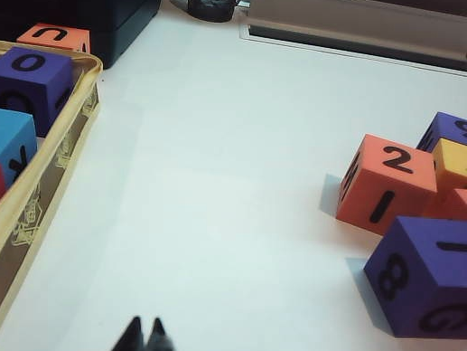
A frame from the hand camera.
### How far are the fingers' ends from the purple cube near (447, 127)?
Approximately 35.0 centimeters.

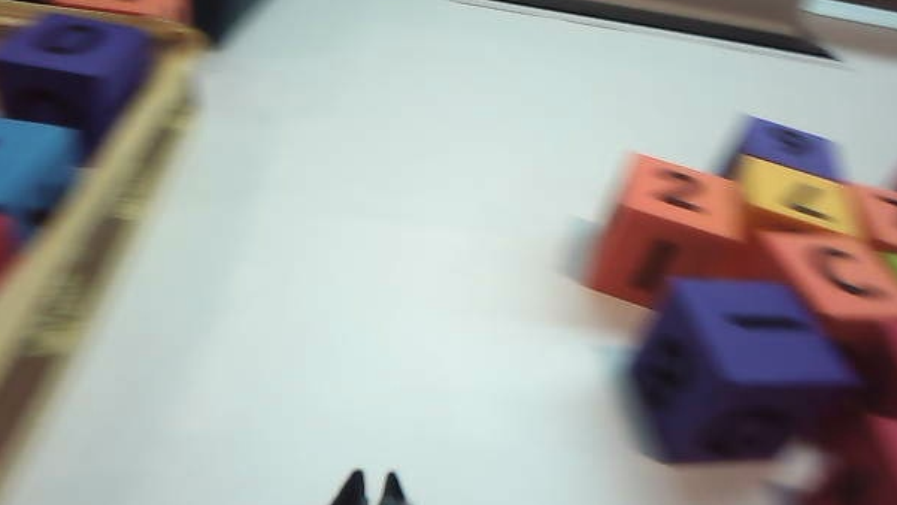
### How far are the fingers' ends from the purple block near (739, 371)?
Approximately 17.0 centimeters.

